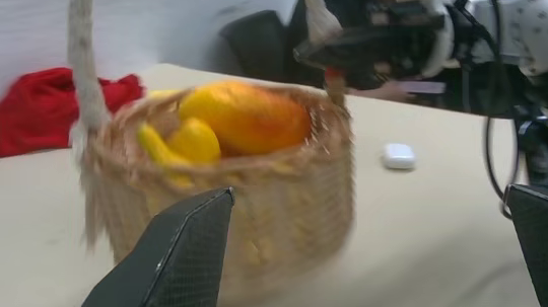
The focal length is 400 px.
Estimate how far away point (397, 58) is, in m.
0.31
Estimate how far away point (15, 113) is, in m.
0.63
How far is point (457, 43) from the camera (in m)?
0.33
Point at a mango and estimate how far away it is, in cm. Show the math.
Position in the image: (256, 121)
Edges: (183, 100), (306, 138)
Size in pixels = √((306 − 183)² + (138 − 100)²) = 129 px
Real size ≈ 10.2 cm
Distance = focal length × real size ÷ size in pixels = 400 × 10.2 ÷ 129 = 31.6 cm
